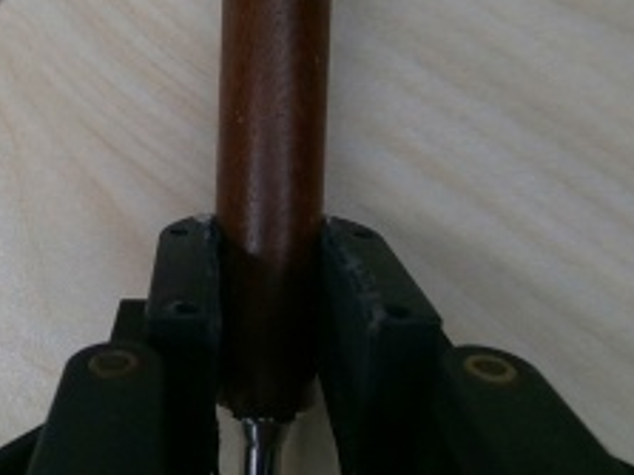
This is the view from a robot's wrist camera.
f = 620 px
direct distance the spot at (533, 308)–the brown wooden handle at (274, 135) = 65 millimeters.
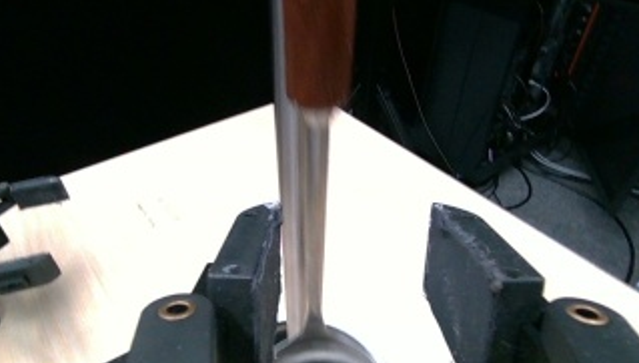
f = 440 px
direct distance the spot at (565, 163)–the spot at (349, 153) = 1508 millimeters.
